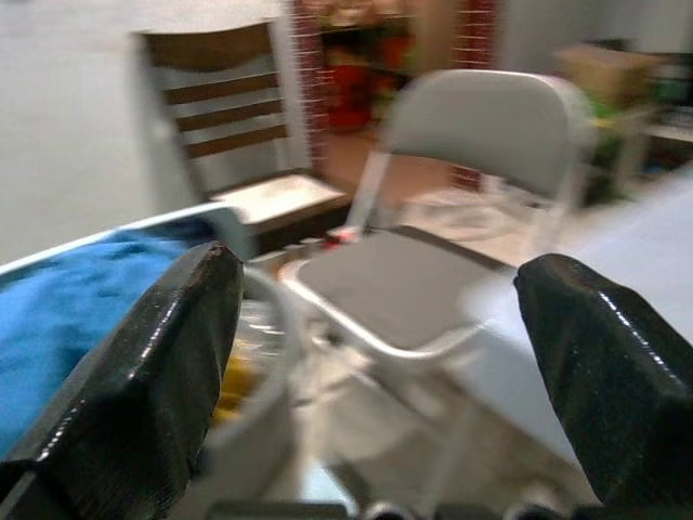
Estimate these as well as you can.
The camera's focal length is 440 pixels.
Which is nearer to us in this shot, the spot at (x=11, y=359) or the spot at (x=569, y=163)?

spot at (x=11, y=359)

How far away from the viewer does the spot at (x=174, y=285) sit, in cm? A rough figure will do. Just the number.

8

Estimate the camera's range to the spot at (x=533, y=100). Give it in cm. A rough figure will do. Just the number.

81

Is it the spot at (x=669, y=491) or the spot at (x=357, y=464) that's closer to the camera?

spot at (x=669, y=491)

